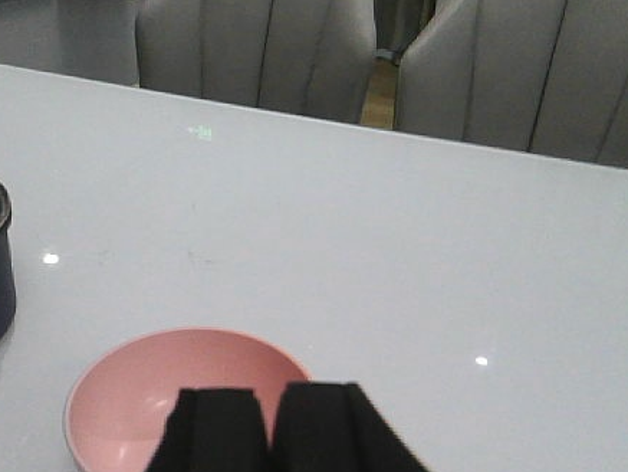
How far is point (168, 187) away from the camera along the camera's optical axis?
725mm

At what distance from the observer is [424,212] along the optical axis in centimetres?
72.3

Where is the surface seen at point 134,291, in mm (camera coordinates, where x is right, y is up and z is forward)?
(-143, -44, 553)

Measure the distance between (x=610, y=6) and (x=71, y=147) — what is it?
2.941 ft

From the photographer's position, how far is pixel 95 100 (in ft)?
3.073

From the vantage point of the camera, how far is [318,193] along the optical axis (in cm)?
74.0

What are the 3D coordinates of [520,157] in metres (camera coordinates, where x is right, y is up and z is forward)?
(0.244, 0.093, 0.870)

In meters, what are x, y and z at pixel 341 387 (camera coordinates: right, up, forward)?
(0.004, -0.024, 0.114)

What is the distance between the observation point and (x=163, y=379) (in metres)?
0.419

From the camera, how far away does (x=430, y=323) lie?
55.4 centimetres

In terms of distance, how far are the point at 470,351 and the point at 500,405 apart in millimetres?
55

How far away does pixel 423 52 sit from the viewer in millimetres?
1206

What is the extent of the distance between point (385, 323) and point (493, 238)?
0.622ft

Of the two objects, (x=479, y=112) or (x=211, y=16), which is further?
(x=211, y=16)

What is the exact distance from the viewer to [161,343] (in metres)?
0.420

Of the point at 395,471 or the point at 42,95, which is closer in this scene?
the point at 395,471

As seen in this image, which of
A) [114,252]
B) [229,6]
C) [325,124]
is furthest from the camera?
[229,6]

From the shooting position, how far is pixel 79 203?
67.6 cm

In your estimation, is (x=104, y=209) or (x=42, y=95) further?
(x=42, y=95)

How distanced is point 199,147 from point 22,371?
0.416 meters

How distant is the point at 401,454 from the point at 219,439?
2.5cm

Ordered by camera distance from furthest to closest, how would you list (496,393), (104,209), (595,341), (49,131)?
(49,131) → (104,209) → (595,341) → (496,393)

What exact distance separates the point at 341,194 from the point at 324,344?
10.04 inches
